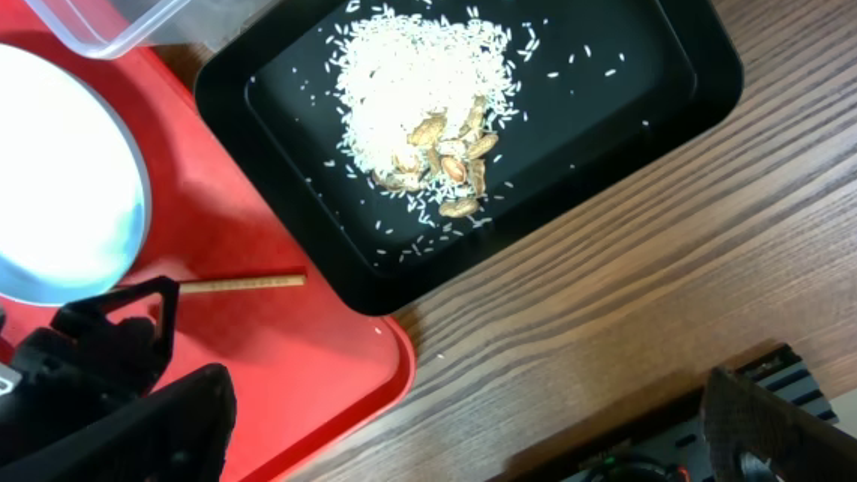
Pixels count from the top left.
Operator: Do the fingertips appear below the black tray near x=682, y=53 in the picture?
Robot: Yes.
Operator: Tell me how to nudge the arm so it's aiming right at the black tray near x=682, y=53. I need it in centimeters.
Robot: Right 12.7 cm, then up 3.7 cm.
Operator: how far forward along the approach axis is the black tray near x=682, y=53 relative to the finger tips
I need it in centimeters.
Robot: 23.1 cm.
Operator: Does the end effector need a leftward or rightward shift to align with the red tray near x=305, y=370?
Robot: Left.
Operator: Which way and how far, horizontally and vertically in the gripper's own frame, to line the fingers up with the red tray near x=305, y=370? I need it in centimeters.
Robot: Left 12.8 cm, then down 20.0 cm.
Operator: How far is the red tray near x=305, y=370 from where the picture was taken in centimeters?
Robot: 37.9 cm.
